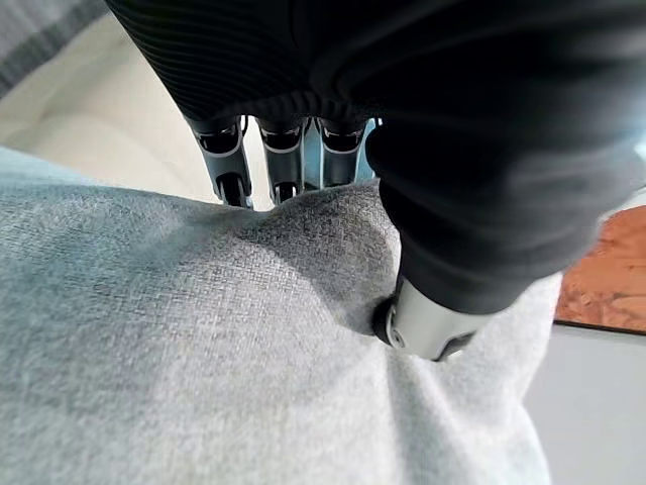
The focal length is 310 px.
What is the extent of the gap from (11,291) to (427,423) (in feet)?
0.449

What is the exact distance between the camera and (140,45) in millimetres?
79

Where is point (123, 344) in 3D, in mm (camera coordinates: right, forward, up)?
(-58, 89, -23)

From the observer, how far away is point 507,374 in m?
0.123

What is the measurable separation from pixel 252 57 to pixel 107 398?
0.094 meters

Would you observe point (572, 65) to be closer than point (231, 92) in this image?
Yes

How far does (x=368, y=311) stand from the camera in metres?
0.102

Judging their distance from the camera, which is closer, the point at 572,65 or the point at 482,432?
the point at 572,65

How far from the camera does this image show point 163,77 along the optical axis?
0.087 m

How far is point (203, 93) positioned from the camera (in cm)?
8.9

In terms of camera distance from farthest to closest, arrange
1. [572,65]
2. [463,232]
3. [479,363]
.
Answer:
[479,363], [463,232], [572,65]

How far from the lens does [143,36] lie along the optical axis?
0.077 meters

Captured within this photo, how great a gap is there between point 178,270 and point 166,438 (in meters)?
0.044

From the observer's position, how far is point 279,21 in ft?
0.208

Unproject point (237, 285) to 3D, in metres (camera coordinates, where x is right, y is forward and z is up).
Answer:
(-0.026, 0.089, -0.007)

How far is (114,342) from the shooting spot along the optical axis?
0.089 meters

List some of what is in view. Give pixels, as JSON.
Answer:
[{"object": "grey fabric", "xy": [202, 355]}]

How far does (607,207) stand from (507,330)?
0.085 metres
